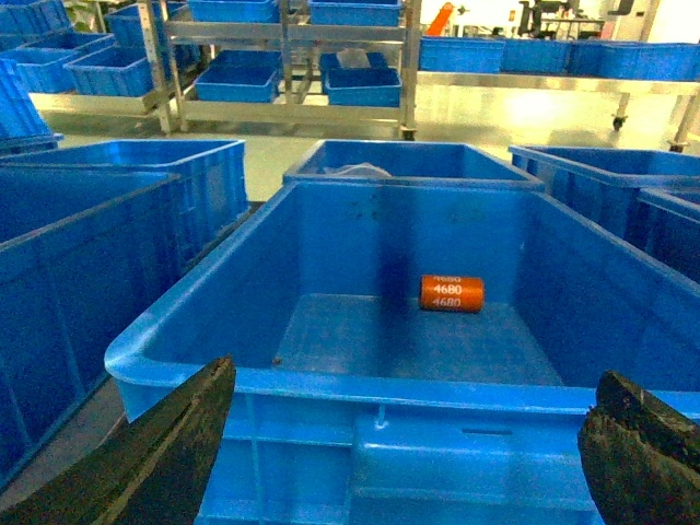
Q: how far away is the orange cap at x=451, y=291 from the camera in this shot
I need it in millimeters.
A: It's about 561 millimeters away.
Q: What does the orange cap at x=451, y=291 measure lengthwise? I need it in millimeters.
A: Probably 82 millimeters.
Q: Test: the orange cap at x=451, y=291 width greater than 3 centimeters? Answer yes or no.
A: Yes.
